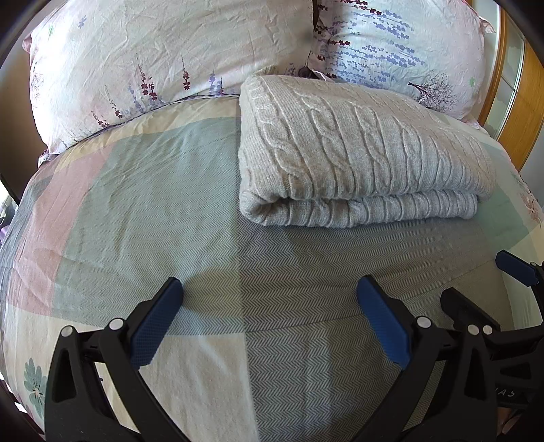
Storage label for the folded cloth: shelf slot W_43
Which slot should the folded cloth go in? The folded cloth should go in shelf slot W_43.
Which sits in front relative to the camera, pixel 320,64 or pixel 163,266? pixel 163,266
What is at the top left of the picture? It is a white pillow with a floral pattern.
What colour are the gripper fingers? The gripper fingers are black.
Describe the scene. A folded, pale, textured cloth rests on a bed covered with a muted, multicoloured spread. Patterned pillows lie behind it, and black gripper fingers reach in from the bottom and right edges.
